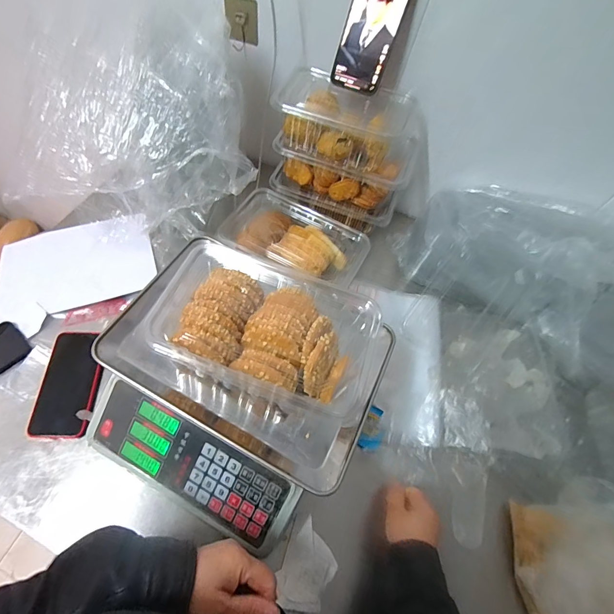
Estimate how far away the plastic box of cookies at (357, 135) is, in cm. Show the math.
Opposite edges: (272, 102), (419, 145)
True size across the line of sight ≈ 26.5 cm
Size in the image = √((419 − 272)² + (145 − 102)²) = 153 px
Focal length ≈ 360 px
Distance from the camera = focal length × true size ÷ size in the image = 360 × 26.5 ÷ 153 = 62.4 cm
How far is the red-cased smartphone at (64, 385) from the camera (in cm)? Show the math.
Opposite edges: (86, 332), (53, 438)
True size across the line of sight ≈ 16.8 cm
Size in the image = √((86 − 53)² + (438 − 332)²) = 111 px
Distance from the camera = focal length × true size ÷ size in the image = 360 × 16.8 ÷ 111 = 54.5 cm
